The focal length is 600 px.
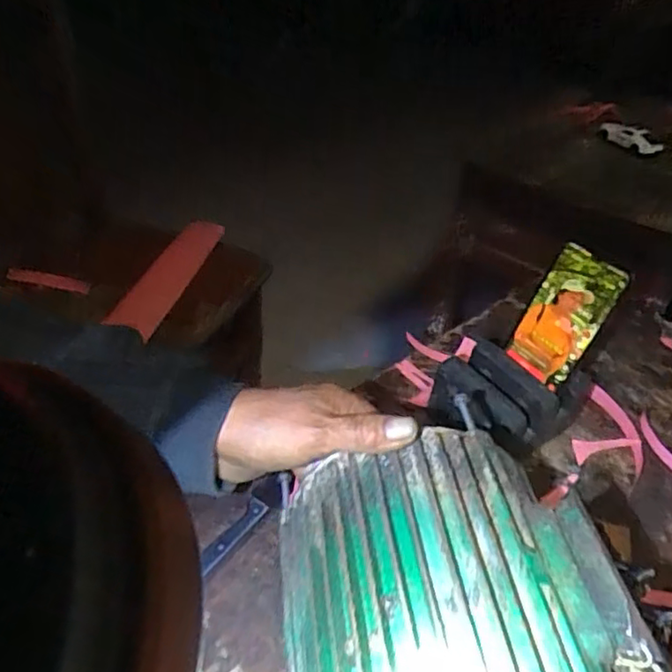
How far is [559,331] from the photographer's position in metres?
0.587

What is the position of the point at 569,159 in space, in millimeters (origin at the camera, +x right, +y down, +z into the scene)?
(341, -259, 874)

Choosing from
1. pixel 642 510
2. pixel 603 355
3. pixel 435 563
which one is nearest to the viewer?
pixel 435 563

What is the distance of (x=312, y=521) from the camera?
391 mm

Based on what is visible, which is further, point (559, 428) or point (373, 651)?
point (559, 428)

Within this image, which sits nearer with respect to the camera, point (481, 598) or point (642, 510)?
point (481, 598)

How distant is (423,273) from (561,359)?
54.1 centimetres

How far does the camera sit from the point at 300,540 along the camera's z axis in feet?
1.284

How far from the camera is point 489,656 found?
296 mm

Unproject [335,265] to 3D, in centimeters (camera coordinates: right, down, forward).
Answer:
(-0.1, -14.3, 120.6)

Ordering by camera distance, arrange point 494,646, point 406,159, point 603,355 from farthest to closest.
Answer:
point 406,159, point 603,355, point 494,646

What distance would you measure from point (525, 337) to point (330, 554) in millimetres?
347

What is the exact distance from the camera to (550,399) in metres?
0.579

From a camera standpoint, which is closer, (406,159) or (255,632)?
(255,632)

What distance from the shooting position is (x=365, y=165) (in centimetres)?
100.5

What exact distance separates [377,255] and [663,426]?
0.612 metres

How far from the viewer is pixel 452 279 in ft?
3.531

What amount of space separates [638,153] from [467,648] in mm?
838

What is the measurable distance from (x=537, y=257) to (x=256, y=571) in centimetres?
66.4

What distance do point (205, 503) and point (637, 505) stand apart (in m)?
0.413

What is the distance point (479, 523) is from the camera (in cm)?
35.2

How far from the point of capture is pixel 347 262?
1.187 m

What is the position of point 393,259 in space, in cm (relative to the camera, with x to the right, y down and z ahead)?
(10.8, -14.3, 111.9)
